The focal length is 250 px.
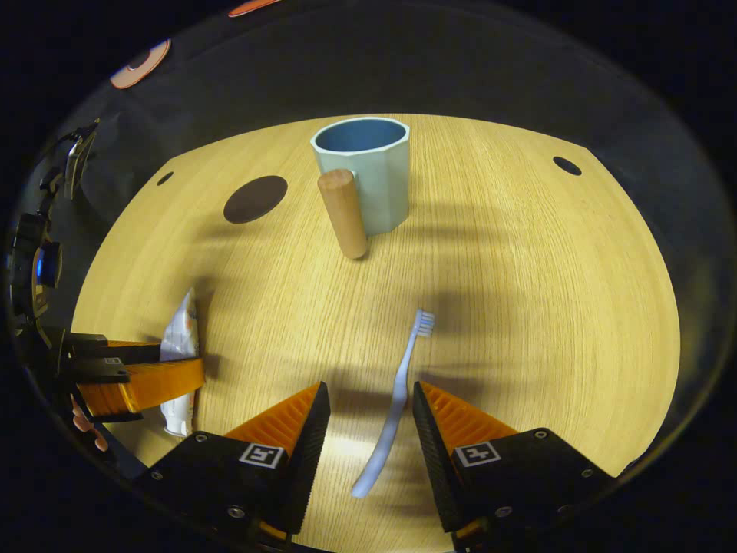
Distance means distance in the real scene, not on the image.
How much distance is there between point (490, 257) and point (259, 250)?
23.5cm

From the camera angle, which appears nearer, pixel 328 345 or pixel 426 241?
pixel 328 345

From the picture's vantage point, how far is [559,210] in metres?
0.237

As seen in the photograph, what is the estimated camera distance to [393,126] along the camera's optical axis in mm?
169

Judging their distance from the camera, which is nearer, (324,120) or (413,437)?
(413,437)

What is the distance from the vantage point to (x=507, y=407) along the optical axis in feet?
0.472

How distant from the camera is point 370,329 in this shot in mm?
190

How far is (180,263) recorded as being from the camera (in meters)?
0.253

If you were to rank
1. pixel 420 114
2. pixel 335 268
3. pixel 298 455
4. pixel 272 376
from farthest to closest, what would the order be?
pixel 420 114 > pixel 335 268 > pixel 272 376 > pixel 298 455

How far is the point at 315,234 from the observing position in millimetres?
245

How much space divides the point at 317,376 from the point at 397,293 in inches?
3.97

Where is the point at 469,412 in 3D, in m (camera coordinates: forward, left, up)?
(0.098, -0.051, -0.076)

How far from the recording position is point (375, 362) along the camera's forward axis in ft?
0.576

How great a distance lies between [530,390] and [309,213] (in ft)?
0.964

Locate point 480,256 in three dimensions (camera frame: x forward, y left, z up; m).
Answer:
(0.213, -0.105, 0.022)

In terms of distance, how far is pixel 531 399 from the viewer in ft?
0.467

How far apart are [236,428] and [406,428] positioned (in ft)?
0.393
